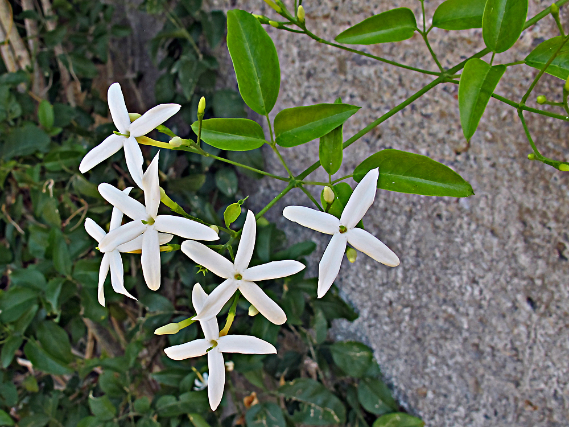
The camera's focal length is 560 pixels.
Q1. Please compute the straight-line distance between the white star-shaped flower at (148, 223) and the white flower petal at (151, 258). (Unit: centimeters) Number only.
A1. 1.3

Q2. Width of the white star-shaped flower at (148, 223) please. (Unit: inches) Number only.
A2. 1.3

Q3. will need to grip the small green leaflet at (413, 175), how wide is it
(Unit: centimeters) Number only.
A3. 1.1

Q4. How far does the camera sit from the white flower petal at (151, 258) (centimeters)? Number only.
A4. 15.9

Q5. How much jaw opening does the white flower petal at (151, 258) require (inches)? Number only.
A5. 0.2

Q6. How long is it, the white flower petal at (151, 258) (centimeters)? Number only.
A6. 1.8

